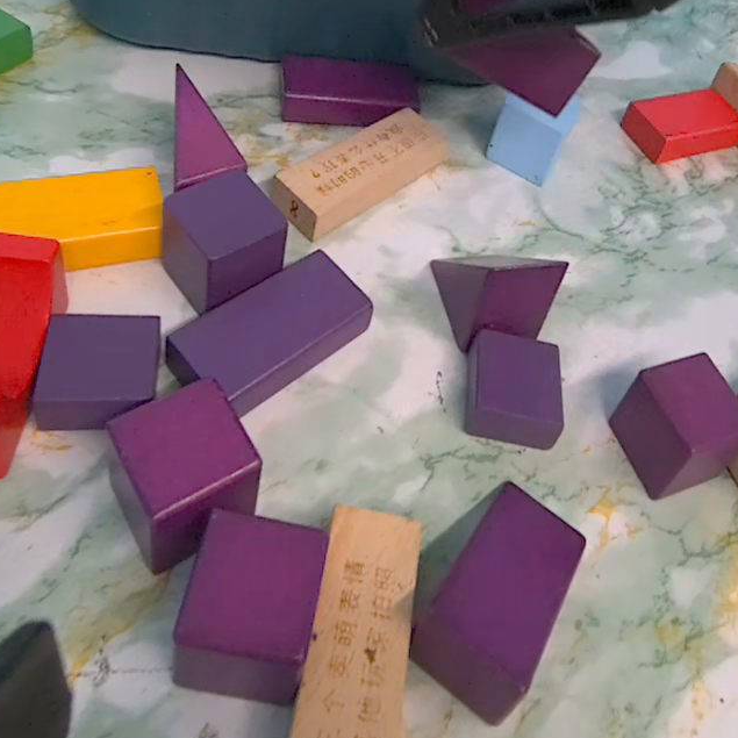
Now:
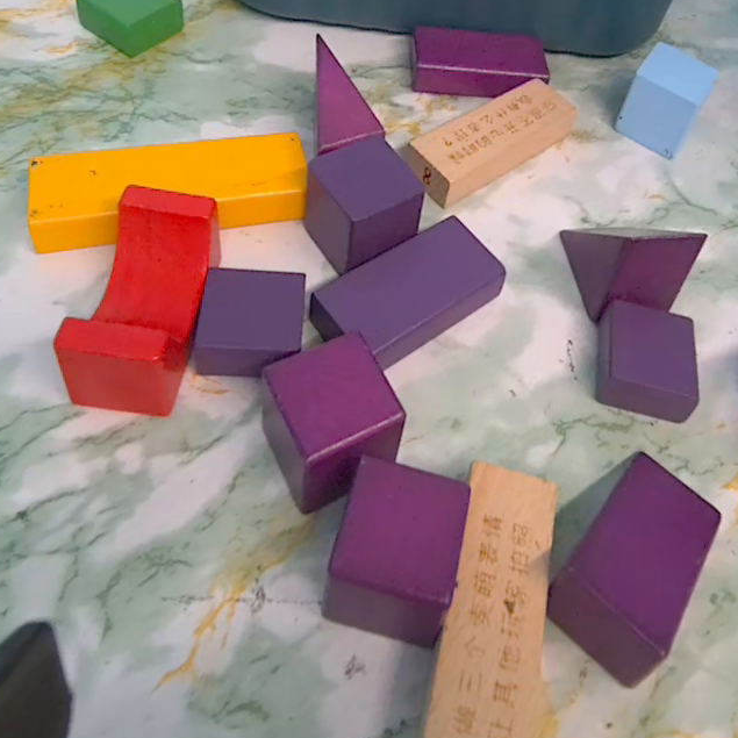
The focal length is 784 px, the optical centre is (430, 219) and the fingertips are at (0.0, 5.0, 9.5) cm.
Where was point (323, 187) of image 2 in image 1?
[179, 225]
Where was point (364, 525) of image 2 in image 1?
[214, 584]
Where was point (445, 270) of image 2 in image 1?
[310, 306]
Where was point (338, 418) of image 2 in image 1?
[188, 471]
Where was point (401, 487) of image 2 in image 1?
[255, 540]
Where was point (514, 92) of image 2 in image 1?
[384, 121]
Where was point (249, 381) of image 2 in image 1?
[95, 435]
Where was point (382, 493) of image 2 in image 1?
[234, 548]
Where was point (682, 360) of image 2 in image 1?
[548, 387]
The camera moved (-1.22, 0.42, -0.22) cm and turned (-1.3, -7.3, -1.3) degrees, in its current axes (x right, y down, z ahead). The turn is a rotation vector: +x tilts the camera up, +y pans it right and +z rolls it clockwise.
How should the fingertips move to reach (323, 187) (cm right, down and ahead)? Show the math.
Same point in image 1: (179, 225)
Lens distortion: small
With the camera's turn undone = (179, 225) rotated by (1.3, 7.3, 1.3) degrees = (285, 203)
Disparity in x = 285 − 323 = -38 px
Pixels from centre = 285 − 430 = -145 px
Depth = (focal length × move right − pixels from centre × move ahead) / disparity = (784 × (-1.22) − (-145) × (-0.22)) / (-38) = (-956.48 − 31.9) / (-38) = -988.38 / (-38) = 26.0 cm
Right of the camera = (x − centre x) × depth / focal length = (323 − 430) × 26.0 / 784 = -3.5 cm
Down from the camera = (y − centre y) × depth / focal length = (187 − 219) × 26.0 / 784 = -1.1 cm
Offset = (right, down, depth) − fingertips = (-3.5, -1.1, 26.0) − (0.0, 5.0, 9.5) = (-3.5, -6.1, 16.5) cm
Between the fingers? no
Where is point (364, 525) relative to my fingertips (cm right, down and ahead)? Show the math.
Same point in image 1: (214, 584)
Lens distortion: small
With the camera's turn undone = (214, 584) rotated by (1.3, 7.3, 1.3) degrees = (312, 550)
Disparity in x = 312 − 364 = -52 px
Pixels from centre = 312 − 430 = -118 px
Depth = (focal length × move right − pixels from centre × move ahead) / disparity = (784 × (-1.22) − (-118) × (-0.22)) / (-52) = (-956.48 − 25.96) / (-52) = -982.44 / (-52) = 18.9 cm
Right of the camera ≈ -1.6 cm
Down from the camera ≈ 7.0 cm
Offset = (right, down, depth) − fingertips = (-1.6, 7.0, 18.9) − (0.0, 5.0, 9.5) = (-1.6, 2.0, 9.4) cm
Between the fingers? no
